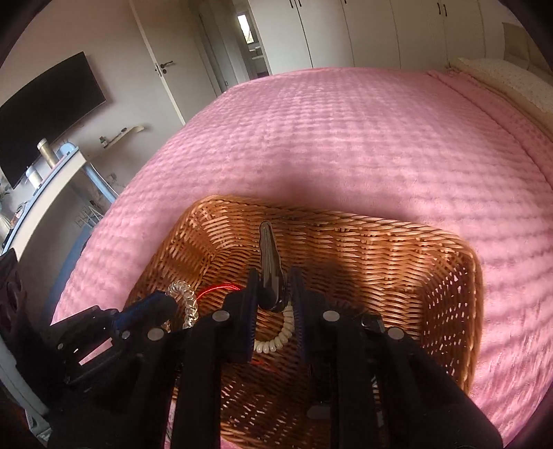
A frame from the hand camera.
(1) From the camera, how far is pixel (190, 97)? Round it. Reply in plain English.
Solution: Pixel (190, 97) is at a depth of 74 inches.
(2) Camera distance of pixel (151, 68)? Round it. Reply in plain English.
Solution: Pixel (151, 68) has a depth from the camera of 52 inches.
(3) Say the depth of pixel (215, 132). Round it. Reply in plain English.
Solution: The camera sees pixel (215, 132) at a depth of 21 inches.
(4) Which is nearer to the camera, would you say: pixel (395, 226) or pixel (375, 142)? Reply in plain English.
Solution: Of pixel (395, 226) and pixel (375, 142), the camera is closer to pixel (395, 226).
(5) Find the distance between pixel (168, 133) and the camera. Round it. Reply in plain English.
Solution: Pixel (168, 133) sits 68 inches from the camera.
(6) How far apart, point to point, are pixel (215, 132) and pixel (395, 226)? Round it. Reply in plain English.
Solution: Pixel (395, 226) lies at a distance from pixel (215, 132) of about 20 inches.
